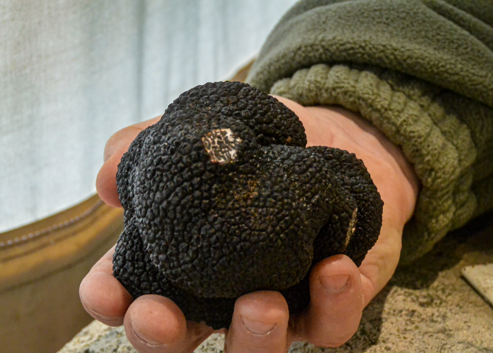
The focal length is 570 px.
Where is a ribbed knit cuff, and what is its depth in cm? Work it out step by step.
Position in the image: (409, 132)
Edge pixels: (325, 64), (474, 215)
Apparent span = √((474 - 325)² + (215 - 64)²) = 212 px
Physical span ≈ 8.0 cm
Depth = focal length · physical span / apparent span = 570 · 8.0 / 212 = 21.5 cm
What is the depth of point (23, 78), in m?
0.218
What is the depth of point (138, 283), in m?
0.145
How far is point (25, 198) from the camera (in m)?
0.236
